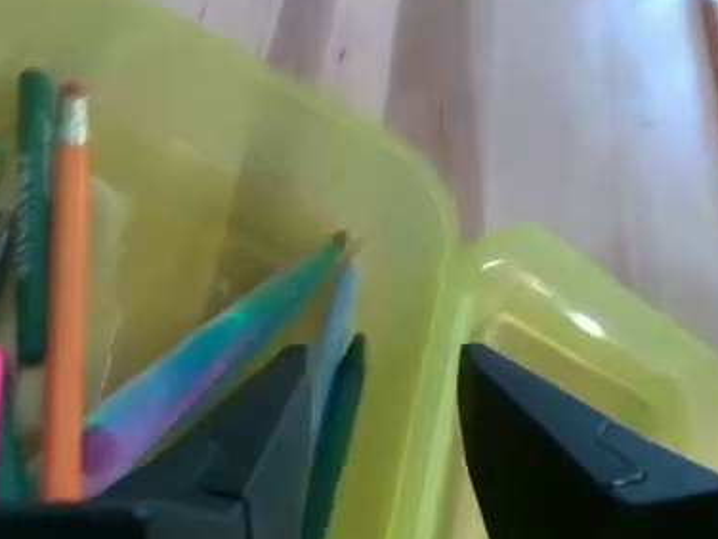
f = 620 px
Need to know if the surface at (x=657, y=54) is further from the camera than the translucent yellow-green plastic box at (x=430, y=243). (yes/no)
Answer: yes
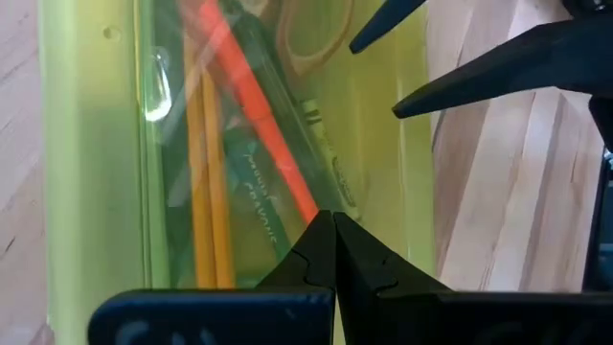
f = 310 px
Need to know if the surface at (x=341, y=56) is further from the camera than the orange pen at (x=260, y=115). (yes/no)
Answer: yes
